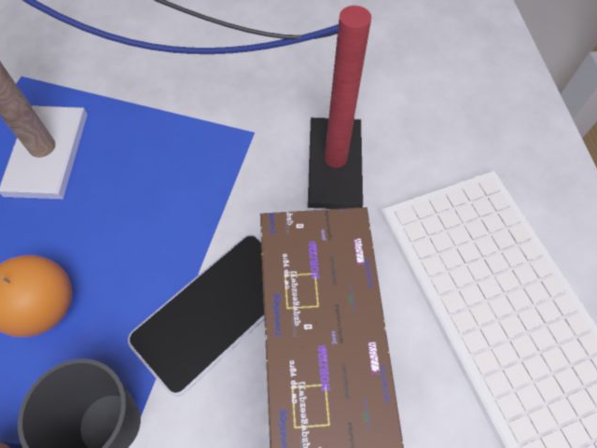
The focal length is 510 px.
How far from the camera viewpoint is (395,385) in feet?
1.44

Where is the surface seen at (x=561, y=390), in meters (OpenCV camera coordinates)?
(0.221, 0.140, 0.426)

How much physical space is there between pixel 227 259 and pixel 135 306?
0.308ft

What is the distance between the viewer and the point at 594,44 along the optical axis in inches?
63.38

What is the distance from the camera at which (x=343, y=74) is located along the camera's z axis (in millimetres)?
405

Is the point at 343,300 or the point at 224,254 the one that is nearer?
the point at 343,300

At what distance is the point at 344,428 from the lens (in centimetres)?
23.3

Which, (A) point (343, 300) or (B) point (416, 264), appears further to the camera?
(B) point (416, 264)

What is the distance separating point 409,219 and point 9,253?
388 mm

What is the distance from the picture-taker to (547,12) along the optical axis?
167.3 centimetres

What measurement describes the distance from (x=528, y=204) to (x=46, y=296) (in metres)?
0.46

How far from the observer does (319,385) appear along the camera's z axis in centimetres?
24.1

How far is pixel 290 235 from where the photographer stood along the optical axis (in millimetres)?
277

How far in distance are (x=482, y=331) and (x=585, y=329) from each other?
0.300ft

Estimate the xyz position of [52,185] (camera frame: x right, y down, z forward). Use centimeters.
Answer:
(-24.6, -3.9, 50.8)

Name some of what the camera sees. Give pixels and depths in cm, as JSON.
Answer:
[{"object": "phone", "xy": [203, 319], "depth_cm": 45.5}, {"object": "cup", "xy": [78, 409], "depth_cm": 41.1}, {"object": "keyboard", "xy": [518, 323], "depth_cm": 44.8}]

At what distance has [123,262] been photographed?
488mm

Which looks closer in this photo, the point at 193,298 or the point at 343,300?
the point at 343,300
